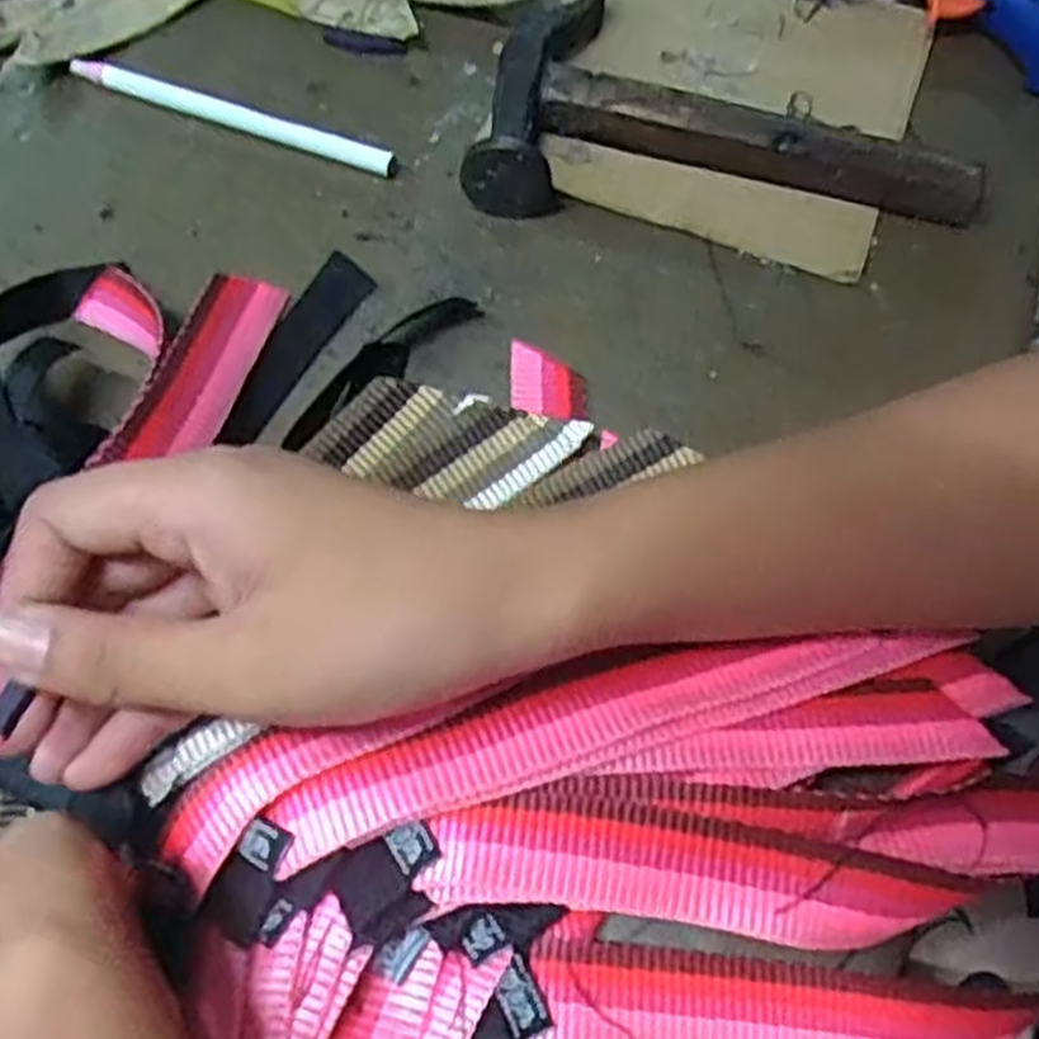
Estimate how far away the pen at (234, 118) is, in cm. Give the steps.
Opposite edges: (69, 65), (399, 167)
Real size parallel to the image plane ~ 13.4 cm
Apparent size = sqrt((399 - 69)**2 + (167 - 65)**2) = 345 px
Focal length ~ 960 px
Distance from the camera = focal length * real size / apparent size = 960 * 13.4 / 345 = 37.3 cm
